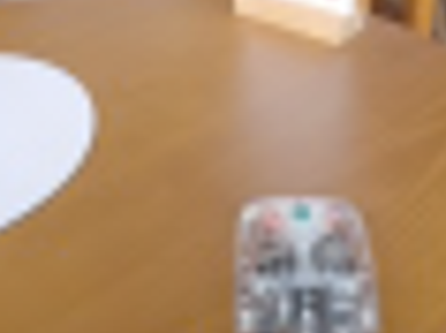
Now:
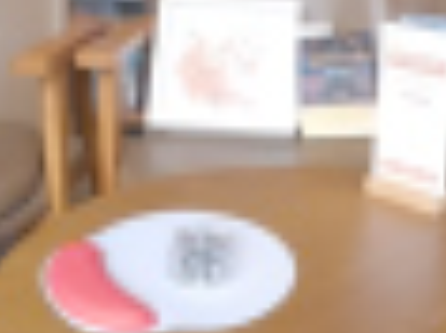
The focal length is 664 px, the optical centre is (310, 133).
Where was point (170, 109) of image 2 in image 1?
out of view
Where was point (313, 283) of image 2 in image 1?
[115, 162]
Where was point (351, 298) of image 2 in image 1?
[174, 185]
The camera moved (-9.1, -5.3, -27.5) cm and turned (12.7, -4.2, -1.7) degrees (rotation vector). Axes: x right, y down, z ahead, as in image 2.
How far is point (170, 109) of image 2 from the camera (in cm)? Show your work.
Match in image 1: out of view, so can't triangulate
Estimated depth ≈ 132.7 cm
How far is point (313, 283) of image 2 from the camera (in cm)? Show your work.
Match in image 1: (115, 162)
Lens distortion: too large to triangulate
Estimated depth ≈ 65.5 cm
